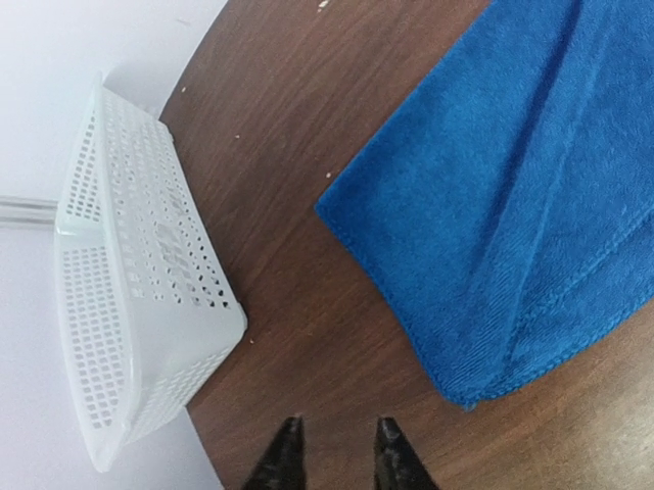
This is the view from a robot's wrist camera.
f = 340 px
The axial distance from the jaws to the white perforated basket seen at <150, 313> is 2.6 inches.
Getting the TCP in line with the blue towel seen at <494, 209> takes 2.6 inches to the right and 1.9 inches up.
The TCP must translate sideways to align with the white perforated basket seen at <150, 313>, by 3.8 inches to the left.
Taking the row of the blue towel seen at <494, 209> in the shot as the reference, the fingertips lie below it.
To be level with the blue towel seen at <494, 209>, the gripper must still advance 2.9 inches.
